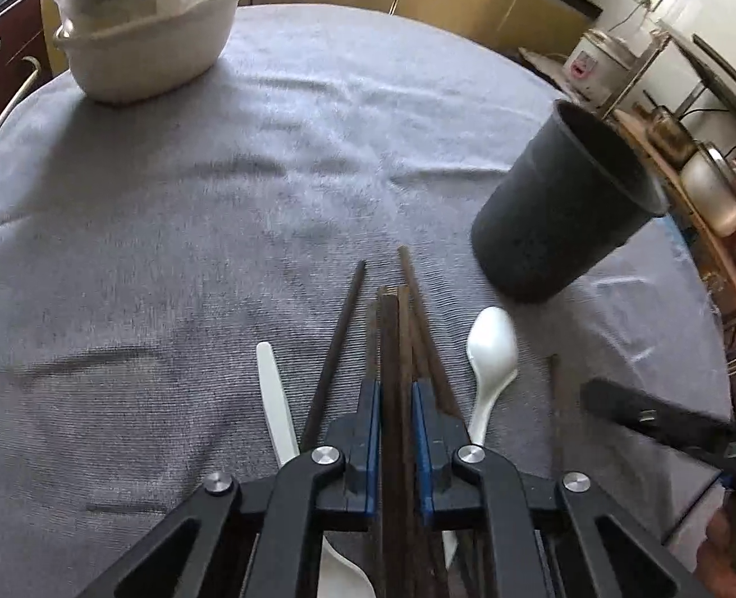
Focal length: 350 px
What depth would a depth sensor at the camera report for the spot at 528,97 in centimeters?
36.1 cm
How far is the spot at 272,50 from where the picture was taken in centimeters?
27.3 cm
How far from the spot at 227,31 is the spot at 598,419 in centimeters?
41.7 cm
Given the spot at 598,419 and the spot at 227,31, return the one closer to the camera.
the spot at 598,419
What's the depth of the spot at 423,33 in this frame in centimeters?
38.5 cm
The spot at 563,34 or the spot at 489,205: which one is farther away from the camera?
the spot at 563,34
